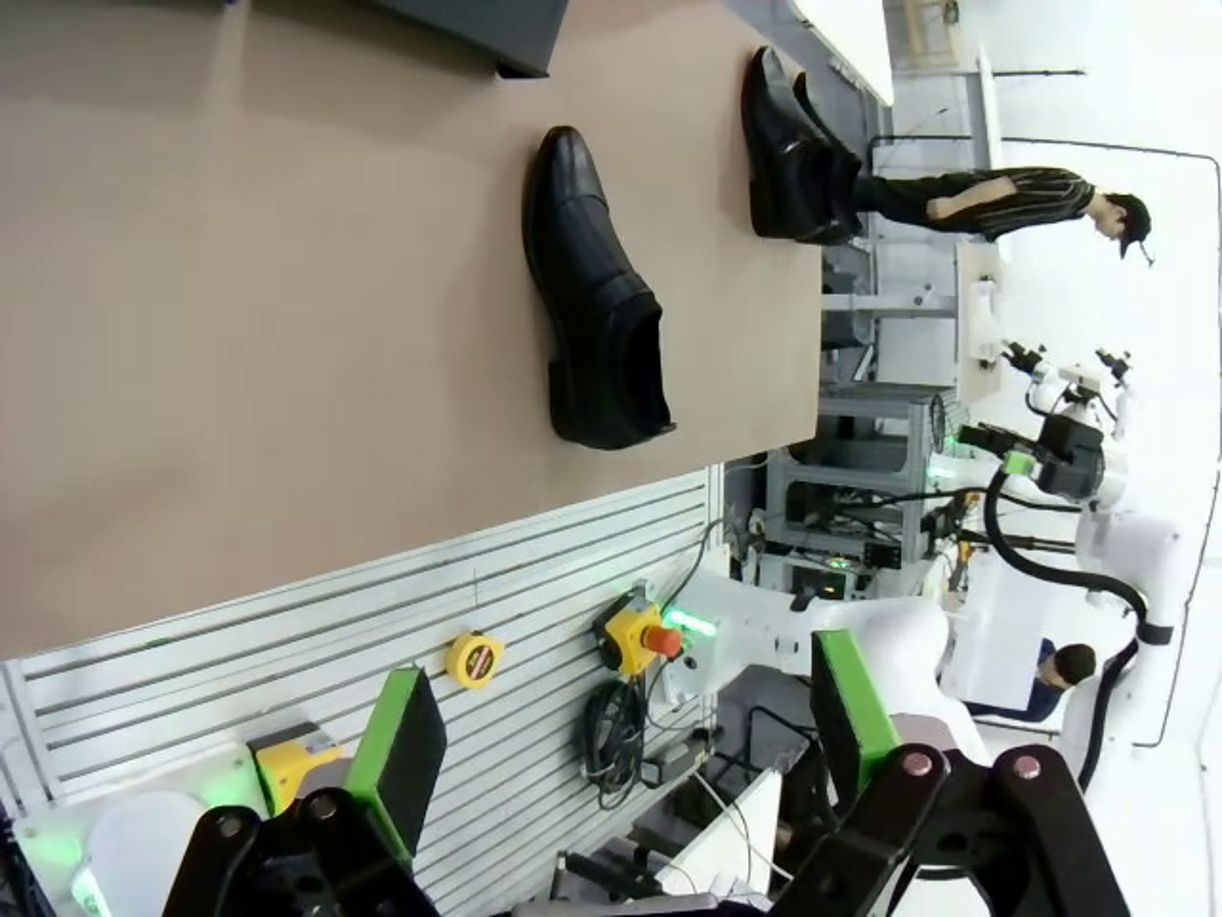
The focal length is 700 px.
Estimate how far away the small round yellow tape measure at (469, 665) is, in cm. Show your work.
Physical size ≈ 5.9 cm
Endpoints: (461, 682), (485, 634)
Apparent size = sqrt((485 - 461)^2 + (682 - 634)^2) = 54 px
Distance from the camera = focal length * physical size / apparent size = 700 * 5.9 / 54 = 76.5 cm
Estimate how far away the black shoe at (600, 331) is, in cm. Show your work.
Physical size ≈ 27.2 cm
Endpoints: (569, 129), (619, 448)
Apparent size = sqrt((619 - 569)^2 + (448 - 129)^2) = 323 px
Distance from the camera = focal length * physical size / apparent size = 700 * 27.2 / 323 = 58.9 cm
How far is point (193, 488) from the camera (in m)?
0.360
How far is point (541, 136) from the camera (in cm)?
54.5
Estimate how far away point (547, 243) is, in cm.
54.1
